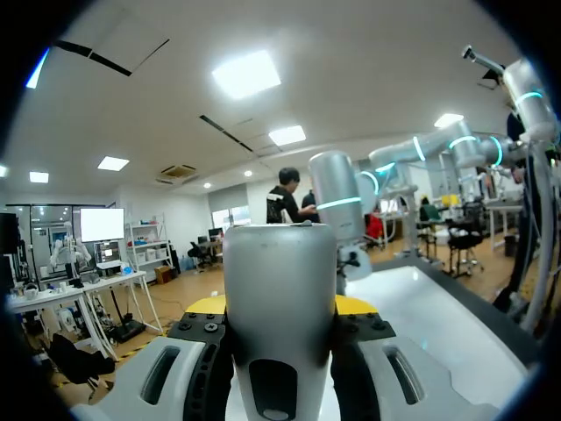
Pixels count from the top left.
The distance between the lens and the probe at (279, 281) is 0.2 feet.
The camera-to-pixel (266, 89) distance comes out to 6.2 feet.
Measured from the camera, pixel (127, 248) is 10.6 feet away.
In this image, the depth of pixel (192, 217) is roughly 17.1 feet.
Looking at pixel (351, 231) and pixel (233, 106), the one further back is pixel (233, 106).
